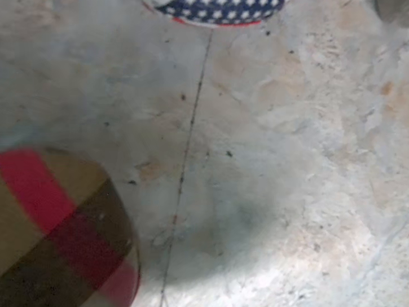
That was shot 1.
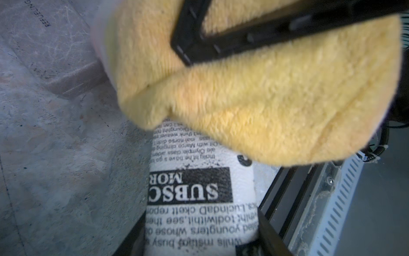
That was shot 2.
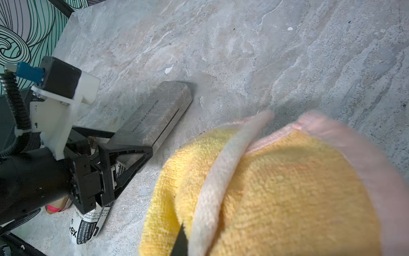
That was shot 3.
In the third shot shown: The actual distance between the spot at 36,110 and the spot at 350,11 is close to 45.5 cm.
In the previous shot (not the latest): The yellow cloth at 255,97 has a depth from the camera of 6.0 cm.
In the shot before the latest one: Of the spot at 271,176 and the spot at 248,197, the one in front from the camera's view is the spot at 248,197.
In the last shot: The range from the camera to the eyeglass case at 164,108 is 29.2 cm.
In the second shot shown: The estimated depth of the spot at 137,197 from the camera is 15.6 cm.
